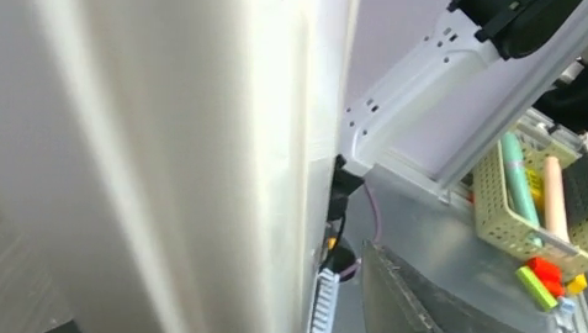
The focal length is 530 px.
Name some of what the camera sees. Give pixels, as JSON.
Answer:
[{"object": "lid", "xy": [184, 125]}]

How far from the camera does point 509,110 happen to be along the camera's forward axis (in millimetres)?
832

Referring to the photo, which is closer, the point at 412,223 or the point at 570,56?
the point at 570,56

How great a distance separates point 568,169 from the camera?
1029 mm

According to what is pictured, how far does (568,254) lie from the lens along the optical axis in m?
0.878

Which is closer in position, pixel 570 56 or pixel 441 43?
pixel 441 43

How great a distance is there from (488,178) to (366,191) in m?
0.260

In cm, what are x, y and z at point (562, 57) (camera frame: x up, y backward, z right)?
(15.5, -75.1, 38.1)

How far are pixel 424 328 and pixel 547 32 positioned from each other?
1.684ft

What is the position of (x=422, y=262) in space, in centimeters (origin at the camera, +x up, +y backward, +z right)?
(-14.1, -78.2, 18.9)

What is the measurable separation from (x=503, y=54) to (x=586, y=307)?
61.0cm

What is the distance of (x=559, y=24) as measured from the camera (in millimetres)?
511

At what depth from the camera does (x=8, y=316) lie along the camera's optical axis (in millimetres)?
454

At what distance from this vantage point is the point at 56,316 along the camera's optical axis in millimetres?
474

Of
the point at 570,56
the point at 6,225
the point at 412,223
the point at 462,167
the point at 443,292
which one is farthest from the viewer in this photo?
the point at 462,167

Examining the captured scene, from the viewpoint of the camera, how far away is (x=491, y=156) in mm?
974

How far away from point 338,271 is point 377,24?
38.8 centimetres

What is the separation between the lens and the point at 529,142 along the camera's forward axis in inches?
41.70
